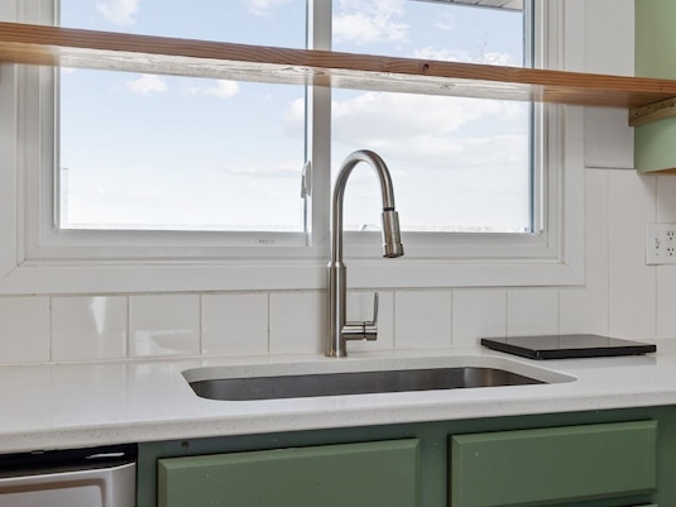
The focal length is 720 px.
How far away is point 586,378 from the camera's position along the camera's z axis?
4.23 feet

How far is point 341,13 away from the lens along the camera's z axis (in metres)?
1.75

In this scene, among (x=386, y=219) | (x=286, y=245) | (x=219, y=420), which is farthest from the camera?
(x=286, y=245)

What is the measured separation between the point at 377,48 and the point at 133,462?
3.87 feet

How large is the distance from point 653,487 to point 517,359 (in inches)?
15.8

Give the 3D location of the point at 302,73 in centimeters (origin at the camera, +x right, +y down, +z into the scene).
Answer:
(-7, -38, 153)

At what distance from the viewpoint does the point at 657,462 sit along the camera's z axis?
1.21 metres

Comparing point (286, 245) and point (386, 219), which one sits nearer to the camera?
point (386, 219)

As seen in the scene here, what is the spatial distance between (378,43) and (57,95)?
756mm

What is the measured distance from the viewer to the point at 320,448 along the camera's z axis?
3.45 feet

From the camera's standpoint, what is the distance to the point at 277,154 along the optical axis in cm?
171

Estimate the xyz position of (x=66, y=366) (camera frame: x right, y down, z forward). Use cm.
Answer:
(-54, 22, 146)

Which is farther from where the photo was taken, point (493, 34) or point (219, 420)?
point (493, 34)

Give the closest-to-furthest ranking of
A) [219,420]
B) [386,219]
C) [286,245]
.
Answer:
1. [219,420]
2. [386,219]
3. [286,245]

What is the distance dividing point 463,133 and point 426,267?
377mm

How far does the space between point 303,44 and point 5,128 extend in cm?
68

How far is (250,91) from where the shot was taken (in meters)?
1.69

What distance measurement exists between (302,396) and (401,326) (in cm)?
31

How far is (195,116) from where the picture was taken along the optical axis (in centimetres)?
166

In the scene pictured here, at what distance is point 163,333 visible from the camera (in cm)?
155

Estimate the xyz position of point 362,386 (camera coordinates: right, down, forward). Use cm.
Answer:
(5, 29, 155)

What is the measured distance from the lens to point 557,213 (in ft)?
5.99
